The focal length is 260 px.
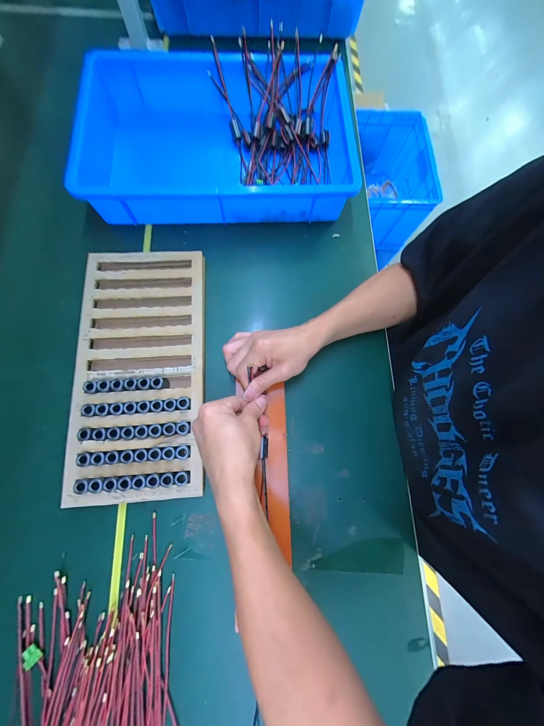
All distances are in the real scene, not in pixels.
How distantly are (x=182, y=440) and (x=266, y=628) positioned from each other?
213 millimetres

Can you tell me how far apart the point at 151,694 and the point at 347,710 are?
273 mm

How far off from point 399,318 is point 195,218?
0.36 metres

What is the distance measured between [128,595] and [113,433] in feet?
0.65

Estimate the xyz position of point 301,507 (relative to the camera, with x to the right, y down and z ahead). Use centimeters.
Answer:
(4.1, 20.1, 35.7)

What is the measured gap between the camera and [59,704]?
0.29 metres

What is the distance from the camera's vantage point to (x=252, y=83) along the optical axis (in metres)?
0.43

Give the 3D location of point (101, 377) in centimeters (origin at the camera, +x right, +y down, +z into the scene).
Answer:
(-24.0, 2.0, 36.0)

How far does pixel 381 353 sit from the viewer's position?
0.41 metres

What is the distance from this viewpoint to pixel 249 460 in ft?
0.87

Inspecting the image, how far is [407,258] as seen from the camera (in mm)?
359

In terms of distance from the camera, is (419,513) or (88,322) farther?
(88,322)

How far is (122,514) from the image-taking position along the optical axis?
34.0 centimetres

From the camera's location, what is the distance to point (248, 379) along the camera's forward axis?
13.45 inches

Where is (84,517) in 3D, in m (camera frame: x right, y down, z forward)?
(-0.253, 0.209, 0.345)

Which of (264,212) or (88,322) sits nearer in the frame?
(88,322)

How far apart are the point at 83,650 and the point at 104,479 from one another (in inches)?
7.52

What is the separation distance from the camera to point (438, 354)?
289 mm

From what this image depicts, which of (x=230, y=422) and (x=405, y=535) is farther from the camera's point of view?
(x=405, y=535)

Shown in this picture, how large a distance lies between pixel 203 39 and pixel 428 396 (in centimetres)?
75.8

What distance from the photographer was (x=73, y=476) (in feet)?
1.08
